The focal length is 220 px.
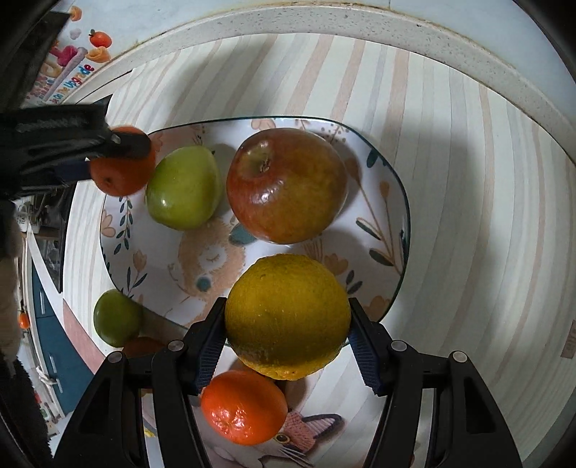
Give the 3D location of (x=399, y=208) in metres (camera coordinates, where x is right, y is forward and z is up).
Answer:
(0.064, 0.114, 0.021)

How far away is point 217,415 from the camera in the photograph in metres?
0.112

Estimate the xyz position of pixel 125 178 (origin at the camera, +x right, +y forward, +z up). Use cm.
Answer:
(-11.9, 12.8, 4.9)

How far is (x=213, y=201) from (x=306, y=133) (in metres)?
0.073

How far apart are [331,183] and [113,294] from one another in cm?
20.6

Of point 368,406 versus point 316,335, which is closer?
point 316,335

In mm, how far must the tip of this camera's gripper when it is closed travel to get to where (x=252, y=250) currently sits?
48

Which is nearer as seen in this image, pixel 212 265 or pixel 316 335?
pixel 316 335

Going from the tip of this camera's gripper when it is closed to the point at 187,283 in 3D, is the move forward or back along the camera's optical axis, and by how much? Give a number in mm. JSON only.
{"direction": "forward", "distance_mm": 36}

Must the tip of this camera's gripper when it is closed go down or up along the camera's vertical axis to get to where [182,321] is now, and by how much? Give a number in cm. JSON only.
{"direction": "down", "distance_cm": 2.0}

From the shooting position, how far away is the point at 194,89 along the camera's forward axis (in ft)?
0.624

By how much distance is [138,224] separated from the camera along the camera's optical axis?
18.5 cm

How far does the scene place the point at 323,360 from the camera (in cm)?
8.7

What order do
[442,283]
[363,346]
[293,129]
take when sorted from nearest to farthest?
[363,346] → [293,129] → [442,283]

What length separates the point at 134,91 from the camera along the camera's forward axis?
226mm

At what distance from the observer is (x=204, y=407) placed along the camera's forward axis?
4.70 inches

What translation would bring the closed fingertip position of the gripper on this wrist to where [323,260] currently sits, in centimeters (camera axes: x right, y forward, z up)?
(2.3, 1.3, 2.6)

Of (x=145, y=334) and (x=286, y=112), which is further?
(x=145, y=334)

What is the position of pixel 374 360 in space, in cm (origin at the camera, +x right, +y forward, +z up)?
(3.1, 6.6, -4.0)

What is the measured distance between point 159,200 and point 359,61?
21.0 cm

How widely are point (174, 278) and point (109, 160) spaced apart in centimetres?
10.9

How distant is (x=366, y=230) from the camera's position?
132 millimetres

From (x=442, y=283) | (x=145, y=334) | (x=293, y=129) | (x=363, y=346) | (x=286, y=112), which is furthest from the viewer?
(x=145, y=334)

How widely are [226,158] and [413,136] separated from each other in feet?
0.486

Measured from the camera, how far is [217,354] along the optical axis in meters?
0.086

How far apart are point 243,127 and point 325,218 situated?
9.5cm

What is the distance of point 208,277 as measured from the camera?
16.2 centimetres
